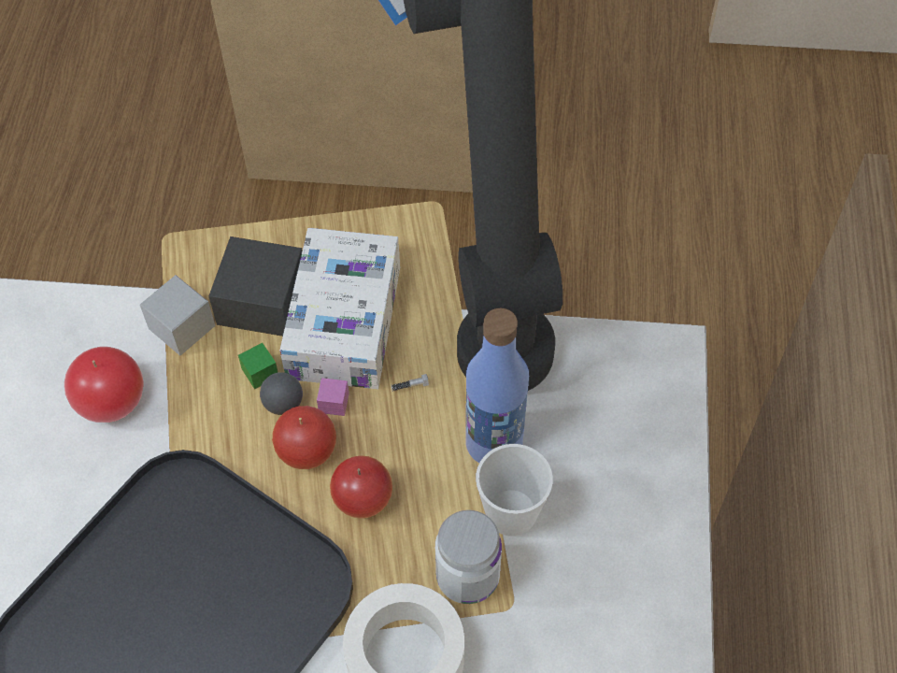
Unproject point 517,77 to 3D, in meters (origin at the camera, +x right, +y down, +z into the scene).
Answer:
(0.059, -0.222, 1.118)

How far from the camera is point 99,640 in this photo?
4.106 feet

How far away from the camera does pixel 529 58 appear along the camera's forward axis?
1.119 metres

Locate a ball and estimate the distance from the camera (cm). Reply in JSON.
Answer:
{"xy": [280, 393], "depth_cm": 135.0}

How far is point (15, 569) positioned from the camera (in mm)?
1294

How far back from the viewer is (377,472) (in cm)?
128.9

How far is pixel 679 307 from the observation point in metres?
2.295

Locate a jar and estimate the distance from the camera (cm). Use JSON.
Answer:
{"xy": [468, 556], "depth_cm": 119.8}

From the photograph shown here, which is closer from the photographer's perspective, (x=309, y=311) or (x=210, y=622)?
(x=210, y=622)

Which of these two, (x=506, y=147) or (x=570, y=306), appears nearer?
(x=506, y=147)

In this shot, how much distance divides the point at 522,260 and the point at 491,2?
27.2 centimetres

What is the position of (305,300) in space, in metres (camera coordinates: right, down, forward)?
(-0.153, -0.038, 1.389)

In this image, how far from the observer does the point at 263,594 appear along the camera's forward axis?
1.275 meters

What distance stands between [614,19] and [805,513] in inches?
61.93

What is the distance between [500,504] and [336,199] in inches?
47.61

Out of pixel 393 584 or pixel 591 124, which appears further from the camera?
pixel 591 124

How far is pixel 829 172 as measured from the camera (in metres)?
2.454

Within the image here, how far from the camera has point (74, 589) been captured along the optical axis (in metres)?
1.279

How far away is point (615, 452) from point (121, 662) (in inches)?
21.01
